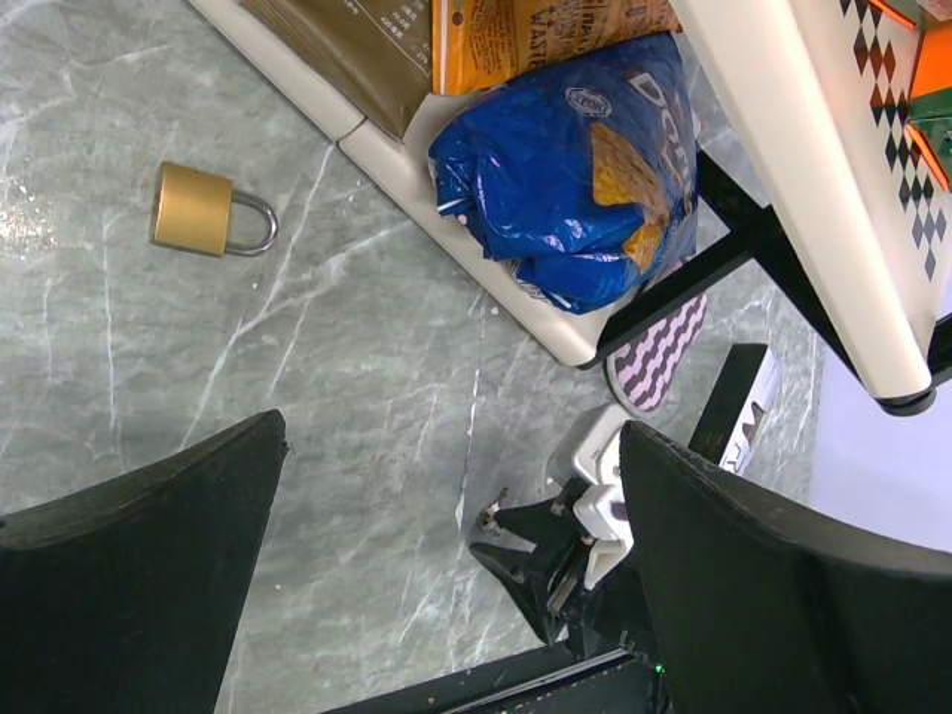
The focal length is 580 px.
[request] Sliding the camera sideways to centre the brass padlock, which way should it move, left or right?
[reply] Left.
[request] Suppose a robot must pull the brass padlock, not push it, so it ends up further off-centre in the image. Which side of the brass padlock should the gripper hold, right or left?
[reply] Left.
